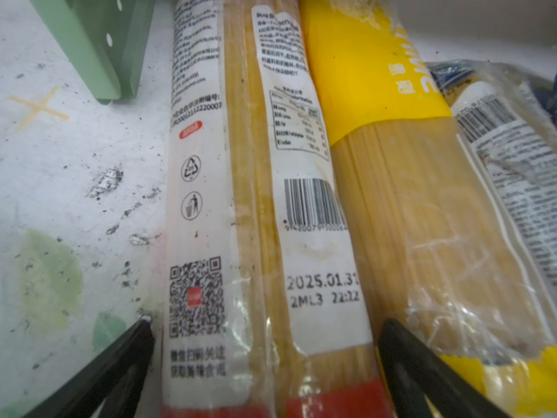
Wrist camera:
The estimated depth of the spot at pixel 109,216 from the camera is 0.11 m.
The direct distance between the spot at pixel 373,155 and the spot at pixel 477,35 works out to 0.22 m.
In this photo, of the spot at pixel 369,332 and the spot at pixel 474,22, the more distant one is the spot at pixel 474,22.
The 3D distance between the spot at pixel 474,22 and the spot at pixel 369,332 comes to 0.30 m.
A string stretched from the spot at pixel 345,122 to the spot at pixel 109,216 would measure 0.13 m.
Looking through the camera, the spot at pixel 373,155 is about 0.12 m away.
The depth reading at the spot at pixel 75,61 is 0.10 m.
